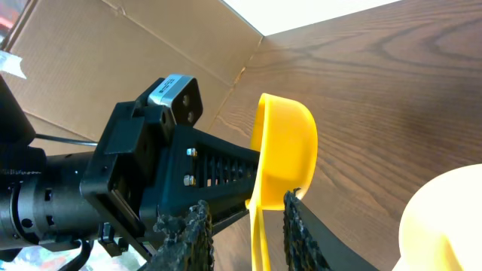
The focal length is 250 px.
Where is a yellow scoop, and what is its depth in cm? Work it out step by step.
Position in the image: (285, 136)
Opposite edges: (255, 181), (309, 185)
Apparent size = sqrt((309 - 255)^2 + (185 - 181)^2) = 54 px
True size ≈ 2.7 cm
Distance from the camera = focal length * true size / apparent size = 250 * 2.7 / 54 = 12.5 cm
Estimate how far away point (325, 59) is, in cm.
53.1
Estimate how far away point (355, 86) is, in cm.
42.4
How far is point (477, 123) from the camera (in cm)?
26.0
